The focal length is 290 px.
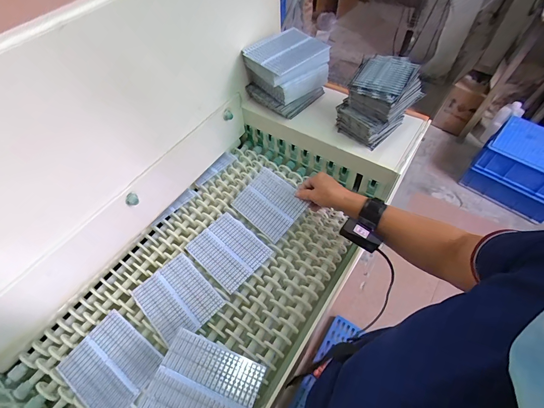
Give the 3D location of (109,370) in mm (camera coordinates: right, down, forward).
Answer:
(-269, 275, 482)

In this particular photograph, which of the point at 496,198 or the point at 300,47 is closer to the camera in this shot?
the point at 300,47

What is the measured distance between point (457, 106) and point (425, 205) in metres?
0.762

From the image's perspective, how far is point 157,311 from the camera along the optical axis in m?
0.537

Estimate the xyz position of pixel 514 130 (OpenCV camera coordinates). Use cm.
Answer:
(132.8, -40.0, 159.2)

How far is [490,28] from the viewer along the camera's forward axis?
7.004 ft

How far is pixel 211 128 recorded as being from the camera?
0.678 meters

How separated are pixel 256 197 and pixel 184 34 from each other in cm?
36.3

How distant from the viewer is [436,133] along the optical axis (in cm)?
202.5

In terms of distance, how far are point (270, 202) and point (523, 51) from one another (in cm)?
219.1

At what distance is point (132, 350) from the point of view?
49.8 centimetres

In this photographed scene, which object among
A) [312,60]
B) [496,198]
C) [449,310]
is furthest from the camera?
[496,198]

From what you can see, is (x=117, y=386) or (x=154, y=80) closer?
(x=117, y=386)

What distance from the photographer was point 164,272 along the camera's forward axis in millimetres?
579

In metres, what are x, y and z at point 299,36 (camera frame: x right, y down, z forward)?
(0.059, -0.366, 0.635)

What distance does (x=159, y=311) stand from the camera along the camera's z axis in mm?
537

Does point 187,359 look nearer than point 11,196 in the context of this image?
Yes

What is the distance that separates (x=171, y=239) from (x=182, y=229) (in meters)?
0.032

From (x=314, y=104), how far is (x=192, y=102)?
293 mm

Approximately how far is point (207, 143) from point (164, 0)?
0.935 feet

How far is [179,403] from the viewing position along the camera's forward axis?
404 mm

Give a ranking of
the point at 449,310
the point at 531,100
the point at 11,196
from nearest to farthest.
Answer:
1. the point at 449,310
2. the point at 11,196
3. the point at 531,100

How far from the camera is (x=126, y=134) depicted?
0.637 meters
